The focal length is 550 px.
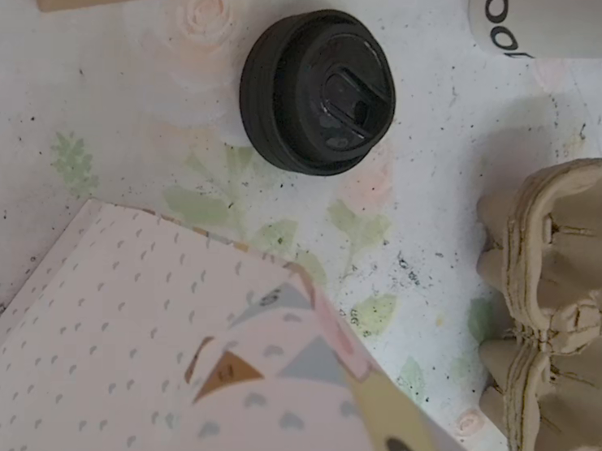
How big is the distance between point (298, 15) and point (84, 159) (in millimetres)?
146

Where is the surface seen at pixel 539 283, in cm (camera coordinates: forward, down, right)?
(46.9, 4.0, 17.0)

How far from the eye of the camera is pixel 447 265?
1.480 feet

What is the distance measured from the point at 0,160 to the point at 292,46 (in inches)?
6.68

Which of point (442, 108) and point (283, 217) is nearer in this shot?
point (283, 217)

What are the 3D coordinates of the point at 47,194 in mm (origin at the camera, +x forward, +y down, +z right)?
(273, -16, -137)

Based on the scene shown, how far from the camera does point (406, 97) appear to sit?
40.2 centimetres

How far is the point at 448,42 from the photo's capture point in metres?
0.41

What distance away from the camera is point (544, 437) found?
482 millimetres

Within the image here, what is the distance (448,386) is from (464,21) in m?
0.26

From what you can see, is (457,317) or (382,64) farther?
(457,317)

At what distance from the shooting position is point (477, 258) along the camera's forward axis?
467 mm

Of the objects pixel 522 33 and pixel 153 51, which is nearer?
pixel 153 51

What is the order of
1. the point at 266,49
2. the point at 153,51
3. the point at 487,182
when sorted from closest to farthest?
the point at 153,51, the point at 266,49, the point at 487,182

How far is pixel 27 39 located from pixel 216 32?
0.11 meters

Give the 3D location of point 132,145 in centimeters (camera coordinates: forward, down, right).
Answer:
(29.6, -4.3, -9.6)

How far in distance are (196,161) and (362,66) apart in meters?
0.11

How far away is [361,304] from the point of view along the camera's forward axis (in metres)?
0.41

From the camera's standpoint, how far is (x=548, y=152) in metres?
0.49

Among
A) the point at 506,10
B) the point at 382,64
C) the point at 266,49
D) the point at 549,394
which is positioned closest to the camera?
the point at 266,49

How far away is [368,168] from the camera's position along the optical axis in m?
0.39

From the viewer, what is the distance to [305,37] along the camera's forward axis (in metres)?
0.31

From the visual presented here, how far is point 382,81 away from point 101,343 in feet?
0.73
